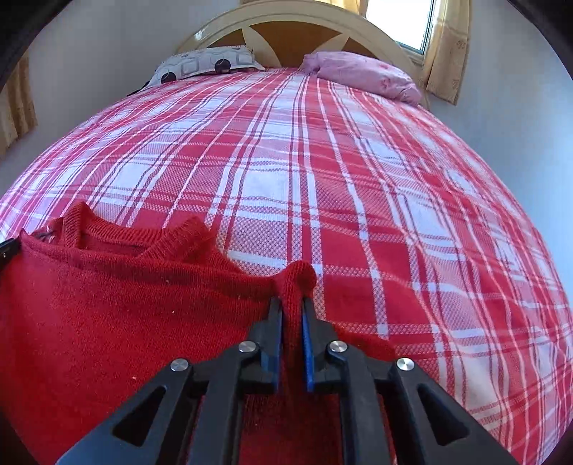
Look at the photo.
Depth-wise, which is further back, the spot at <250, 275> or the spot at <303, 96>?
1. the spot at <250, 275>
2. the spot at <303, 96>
2
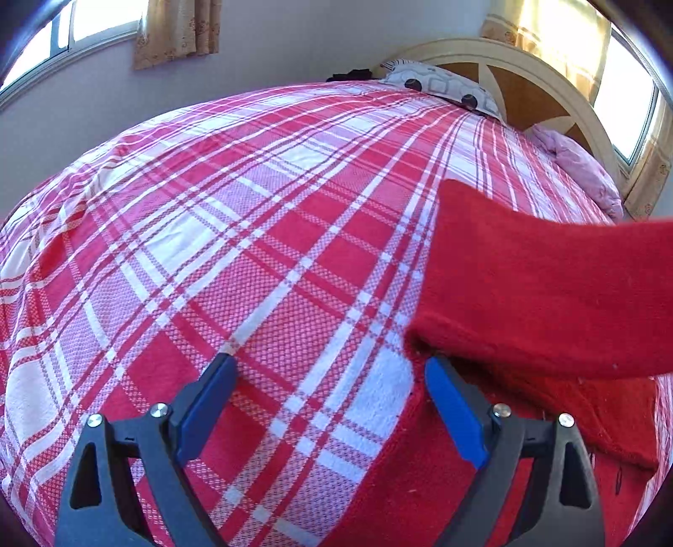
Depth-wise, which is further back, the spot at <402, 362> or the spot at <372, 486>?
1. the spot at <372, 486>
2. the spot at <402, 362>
2
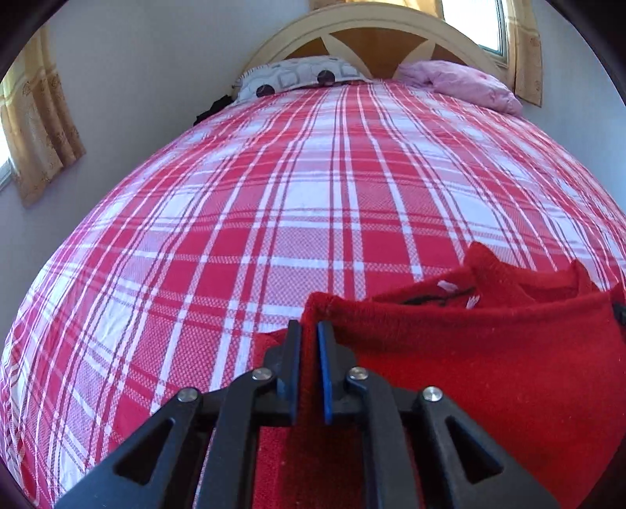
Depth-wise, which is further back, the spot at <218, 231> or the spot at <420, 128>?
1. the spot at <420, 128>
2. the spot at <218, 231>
1
